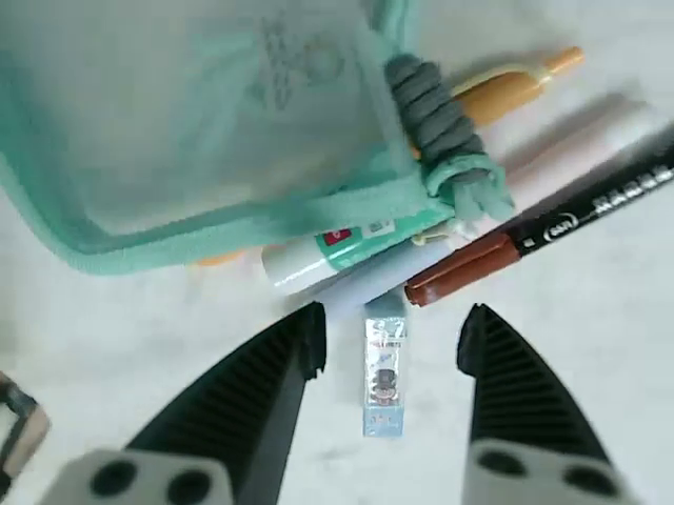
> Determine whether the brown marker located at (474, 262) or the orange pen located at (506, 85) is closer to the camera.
orange pen
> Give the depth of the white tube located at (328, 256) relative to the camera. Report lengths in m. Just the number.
0.168
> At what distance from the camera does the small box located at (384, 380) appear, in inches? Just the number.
7.5
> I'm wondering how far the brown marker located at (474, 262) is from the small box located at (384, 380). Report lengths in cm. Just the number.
5.9
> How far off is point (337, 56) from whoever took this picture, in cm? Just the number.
14.9
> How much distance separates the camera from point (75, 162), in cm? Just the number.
16.6
